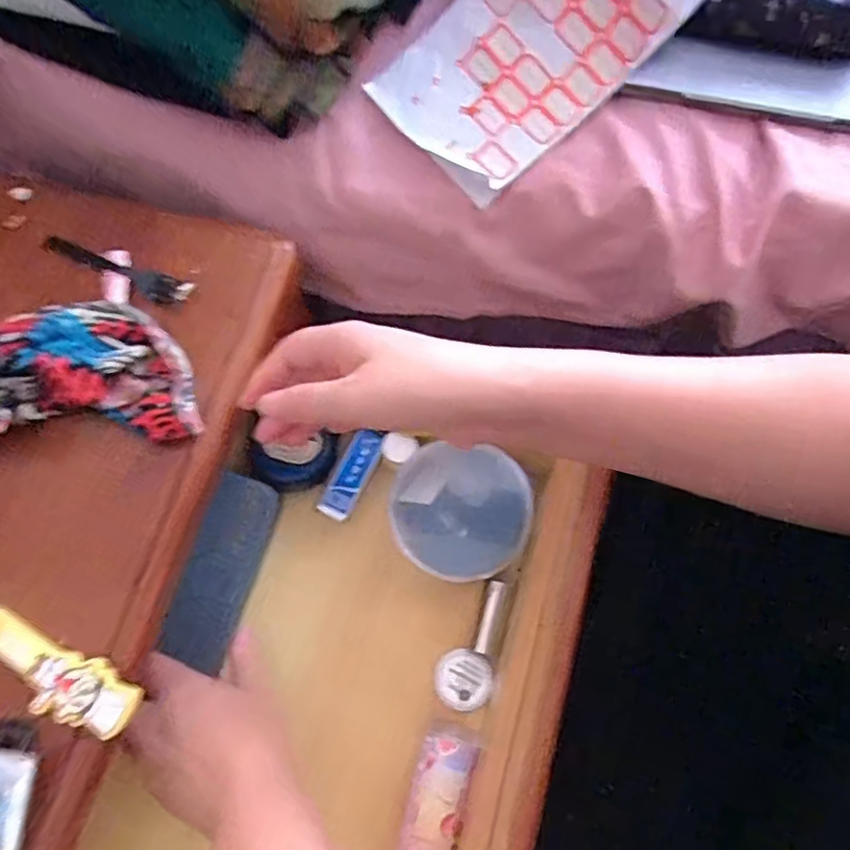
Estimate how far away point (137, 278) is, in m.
0.382
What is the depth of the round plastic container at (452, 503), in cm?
45.5
